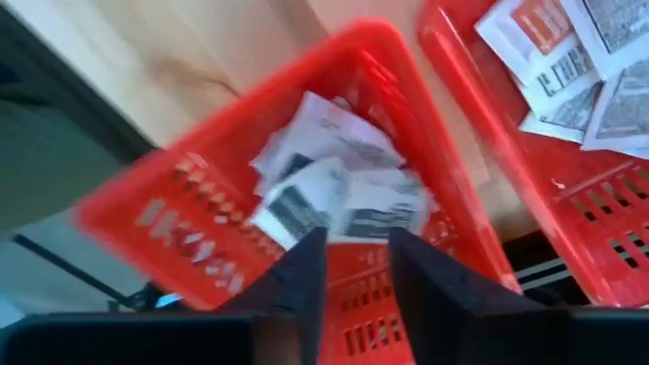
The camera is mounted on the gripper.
how far is the orange label at (539, 15) in front of gripper along the direction its pointing
Round it.
Answer:
Looks like 3 cm.
Tell me how the hand must move, in its own frame, to be at the white packet at (609, 21). Round it.
Answer:
To get to the white packet at (609, 21): 9 cm to the right, 7 cm up and 3 cm forward.
how far left-right is the orange label at (539, 15) relative to the hand
Round it.
Answer:
6 cm to the right.
Check the wrist cam and decide if the hand goes up or down to aim at the orange label at (539, 15).
Answer:
Up.
